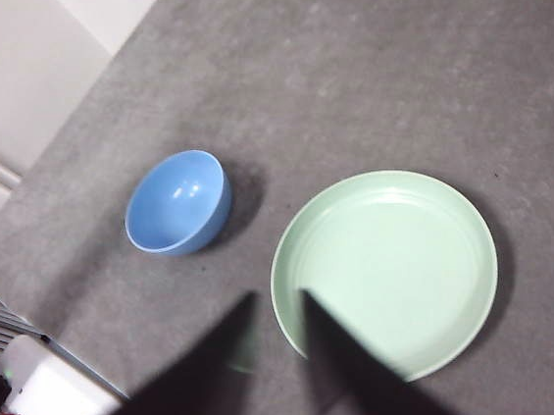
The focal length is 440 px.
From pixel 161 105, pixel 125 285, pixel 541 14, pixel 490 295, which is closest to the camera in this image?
pixel 490 295

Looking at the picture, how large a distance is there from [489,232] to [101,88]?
744 millimetres

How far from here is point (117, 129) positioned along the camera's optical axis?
0.753 meters

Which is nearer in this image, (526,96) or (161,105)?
(526,96)

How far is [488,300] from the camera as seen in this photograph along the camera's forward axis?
1.121 feet

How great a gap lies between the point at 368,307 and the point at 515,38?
0.335 m

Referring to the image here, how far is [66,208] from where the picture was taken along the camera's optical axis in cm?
70.2

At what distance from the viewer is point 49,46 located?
3.911 ft

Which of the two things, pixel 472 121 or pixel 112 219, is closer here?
pixel 472 121

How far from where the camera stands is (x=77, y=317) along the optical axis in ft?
1.866

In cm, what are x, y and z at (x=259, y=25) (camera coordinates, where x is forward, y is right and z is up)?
(71.8, -2.9, 29.8)

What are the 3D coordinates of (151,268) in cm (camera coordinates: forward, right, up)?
(55.6, -15.7, -7.6)

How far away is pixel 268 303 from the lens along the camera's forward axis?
455 millimetres

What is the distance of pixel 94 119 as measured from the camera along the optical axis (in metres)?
0.805

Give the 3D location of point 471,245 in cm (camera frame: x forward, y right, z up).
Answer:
(38.1, 16.6, -3.3)

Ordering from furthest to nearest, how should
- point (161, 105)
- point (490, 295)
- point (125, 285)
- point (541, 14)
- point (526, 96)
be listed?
1. point (161, 105)
2. point (125, 285)
3. point (541, 14)
4. point (526, 96)
5. point (490, 295)

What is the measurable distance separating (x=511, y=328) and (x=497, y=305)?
0.020 m

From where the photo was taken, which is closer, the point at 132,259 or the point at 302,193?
the point at 302,193

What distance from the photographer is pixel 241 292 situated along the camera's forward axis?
0.475 m

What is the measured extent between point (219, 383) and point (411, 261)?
0.353 metres

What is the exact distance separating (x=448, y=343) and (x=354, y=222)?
0.471ft

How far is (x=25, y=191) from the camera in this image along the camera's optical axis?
78.3 cm

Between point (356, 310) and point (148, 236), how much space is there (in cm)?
26.4
